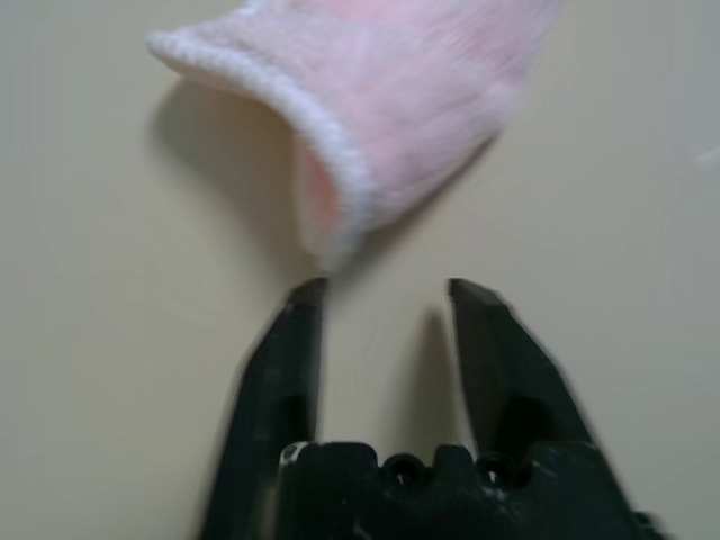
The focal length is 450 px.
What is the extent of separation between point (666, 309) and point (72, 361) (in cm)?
17.8

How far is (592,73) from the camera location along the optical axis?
137mm

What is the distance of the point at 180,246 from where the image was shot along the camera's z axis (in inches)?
5.86

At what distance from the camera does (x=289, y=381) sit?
81 millimetres

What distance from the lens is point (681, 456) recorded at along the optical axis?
10.6cm

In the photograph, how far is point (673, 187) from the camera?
0.404 feet

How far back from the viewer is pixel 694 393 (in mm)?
108

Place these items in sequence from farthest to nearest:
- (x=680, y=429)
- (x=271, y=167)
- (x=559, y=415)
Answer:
(x=271, y=167) → (x=680, y=429) → (x=559, y=415)

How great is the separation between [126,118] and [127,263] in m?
0.060

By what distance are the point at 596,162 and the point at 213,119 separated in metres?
0.129

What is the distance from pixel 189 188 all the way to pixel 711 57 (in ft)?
0.554

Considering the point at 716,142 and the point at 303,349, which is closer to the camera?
the point at 303,349

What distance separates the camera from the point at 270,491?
2.58 inches

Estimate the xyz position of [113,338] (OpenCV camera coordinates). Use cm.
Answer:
(-8.0, 2.1, 14.4)

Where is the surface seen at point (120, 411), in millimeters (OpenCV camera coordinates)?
(-74, 43, 137)

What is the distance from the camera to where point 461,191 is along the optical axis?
135mm

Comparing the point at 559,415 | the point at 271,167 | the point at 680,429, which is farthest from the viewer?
the point at 271,167

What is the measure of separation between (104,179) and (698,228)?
7.59 inches

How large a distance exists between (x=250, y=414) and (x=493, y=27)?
0.133m

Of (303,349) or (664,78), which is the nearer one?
(303,349)

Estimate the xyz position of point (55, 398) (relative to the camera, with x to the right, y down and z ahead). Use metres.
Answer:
(-0.098, 0.041, 0.142)

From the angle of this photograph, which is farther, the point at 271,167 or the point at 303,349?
the point at 271,167

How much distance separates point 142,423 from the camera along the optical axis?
134 mm
